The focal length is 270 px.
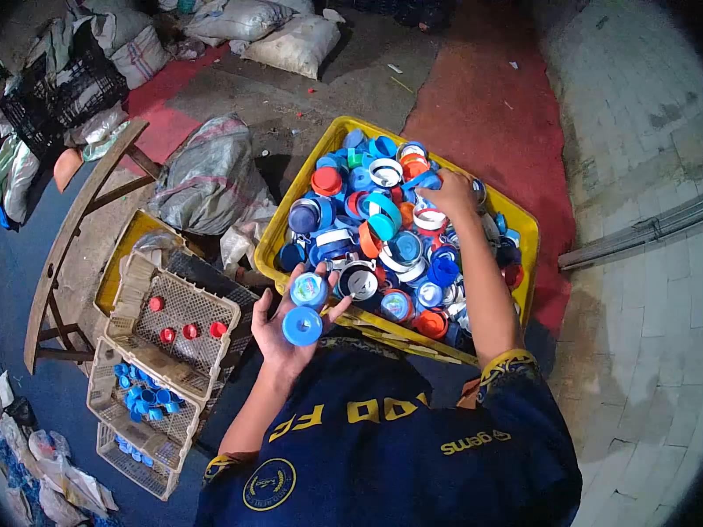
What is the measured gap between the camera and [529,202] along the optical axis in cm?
183.1

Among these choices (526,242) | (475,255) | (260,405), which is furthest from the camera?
(526,242)

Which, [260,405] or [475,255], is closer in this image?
[260,405]

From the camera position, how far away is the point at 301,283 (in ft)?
1.36

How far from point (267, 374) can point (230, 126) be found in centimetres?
127.7

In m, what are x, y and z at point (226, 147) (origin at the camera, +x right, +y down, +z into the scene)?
(-0.596, -0.560, 1.114)

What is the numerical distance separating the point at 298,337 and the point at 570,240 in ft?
7.31

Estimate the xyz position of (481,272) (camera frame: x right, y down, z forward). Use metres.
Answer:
(0.207, 0.015, 0.396)

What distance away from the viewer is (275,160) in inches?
81.39

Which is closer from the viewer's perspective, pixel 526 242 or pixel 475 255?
pixel 475 255

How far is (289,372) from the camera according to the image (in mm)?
367

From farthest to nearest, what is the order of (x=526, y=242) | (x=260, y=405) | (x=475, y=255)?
(x=526, y=242) > (x=475, y=255) > (x=260, y=405)

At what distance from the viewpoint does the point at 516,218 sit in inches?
25.43

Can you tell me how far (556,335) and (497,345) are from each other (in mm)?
1823

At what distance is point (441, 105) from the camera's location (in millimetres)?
1988

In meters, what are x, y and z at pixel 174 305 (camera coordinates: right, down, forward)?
(-0.684, 0.165, 0.872)

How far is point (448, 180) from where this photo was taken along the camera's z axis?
468 mm

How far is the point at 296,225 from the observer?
50.4cm

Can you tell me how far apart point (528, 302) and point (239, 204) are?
4.105 ft

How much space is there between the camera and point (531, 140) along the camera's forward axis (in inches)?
77.83

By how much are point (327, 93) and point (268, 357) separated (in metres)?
2.05

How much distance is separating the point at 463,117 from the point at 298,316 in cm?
234.2
